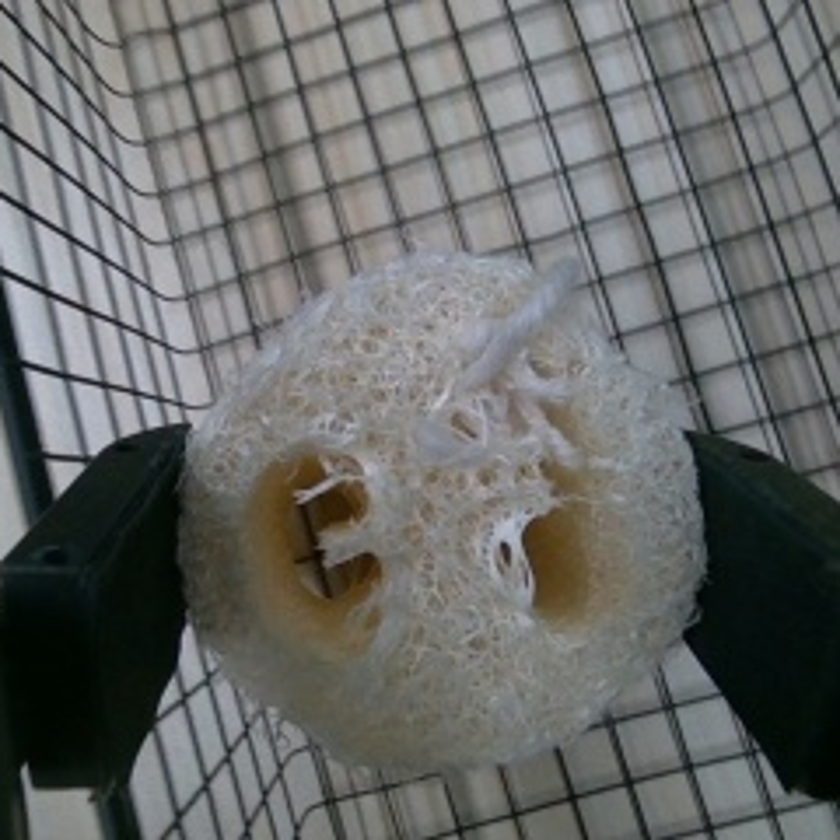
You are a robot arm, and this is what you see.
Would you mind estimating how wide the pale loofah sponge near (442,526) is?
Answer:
About 51mm.
